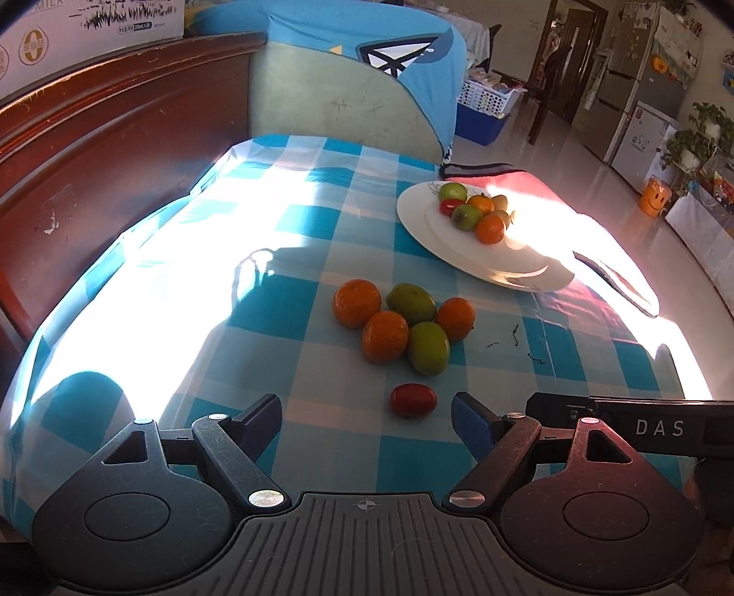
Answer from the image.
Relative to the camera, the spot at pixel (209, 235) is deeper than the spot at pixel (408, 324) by five centimetres.
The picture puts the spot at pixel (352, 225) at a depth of thirty-two centimetres.
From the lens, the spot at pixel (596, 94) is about two hundred thirty centimetres away.
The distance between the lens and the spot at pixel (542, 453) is eight centimetres.
